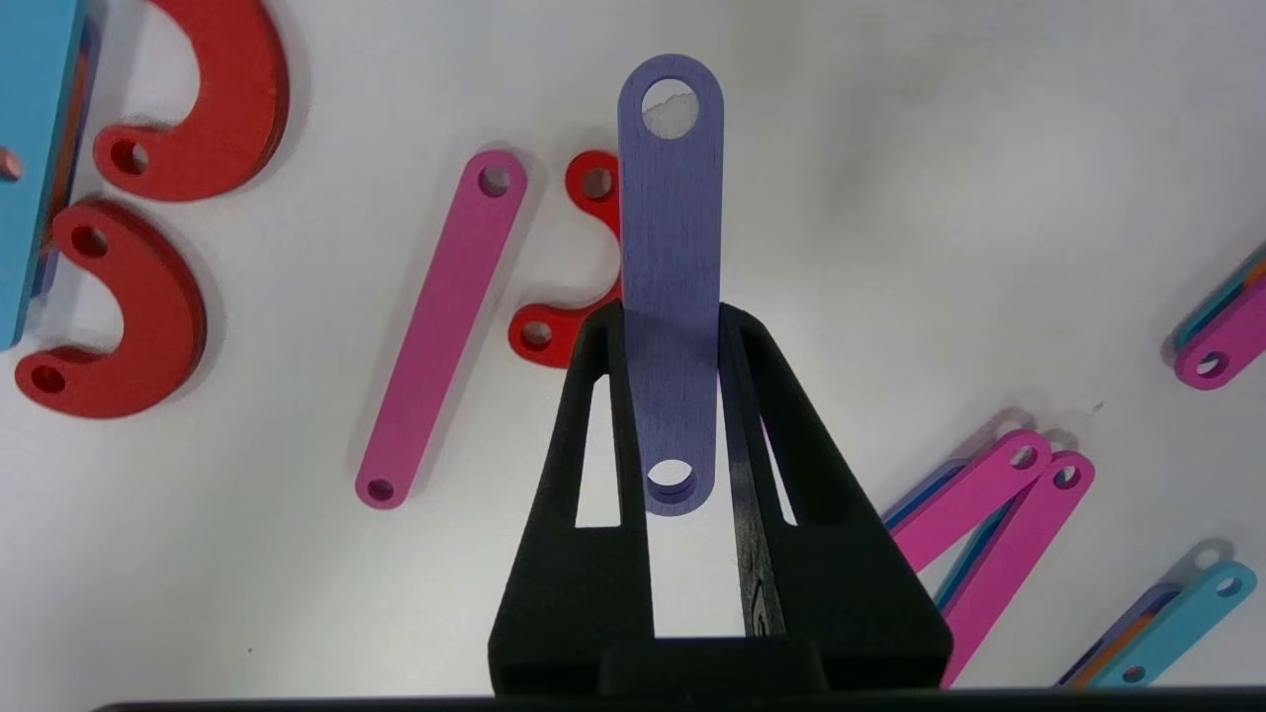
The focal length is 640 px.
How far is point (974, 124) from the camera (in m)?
0.19
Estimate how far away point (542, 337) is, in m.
0.21
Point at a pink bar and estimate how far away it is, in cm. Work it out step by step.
Pixel: (481, 211)
Endpoints: (411, 319), (466, 339)
Size in the image = sqrt((466 - 411)^2 + (339 - 319)^2) = 59 px
Actual size: about 1.8 cm
Distance from the camera = focal length * actual size / size in the image = 640 * 1.8 / 59 = 19.5 cm
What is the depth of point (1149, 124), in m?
0.19
